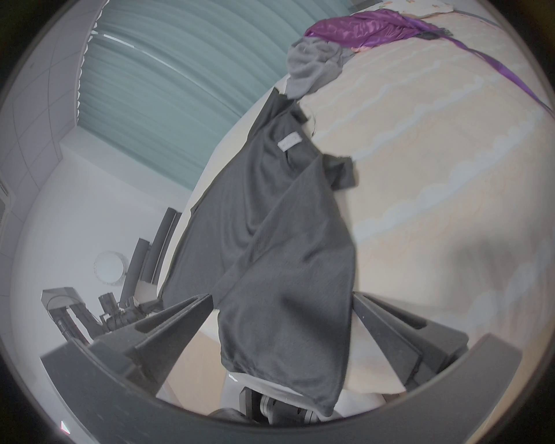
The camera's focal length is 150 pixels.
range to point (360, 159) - 5.0 in
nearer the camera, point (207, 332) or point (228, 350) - point (228, 350)
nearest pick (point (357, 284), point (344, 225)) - point (357, 284)
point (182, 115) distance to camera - 53.4 in
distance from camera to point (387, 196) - 3.8 in
